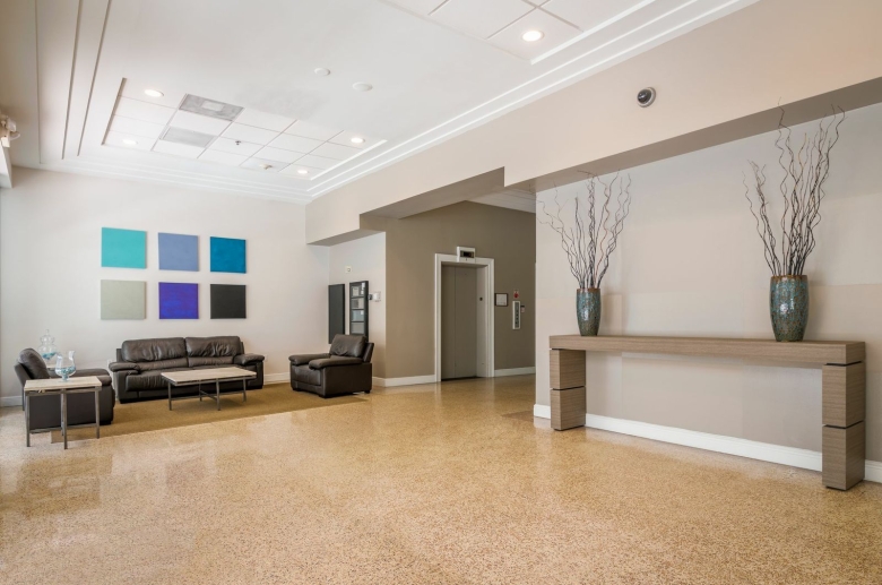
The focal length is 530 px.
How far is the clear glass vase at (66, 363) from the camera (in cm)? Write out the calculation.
Edge pixels: (68, 351), (68, 378)
True span ≈ 27.2 cm
Span in pixels = 378 − 351 = 27 px
Depth = focal length × true span ÷ span in pixels = 530 × 27.2 ÷ 27 = 533.9 cm
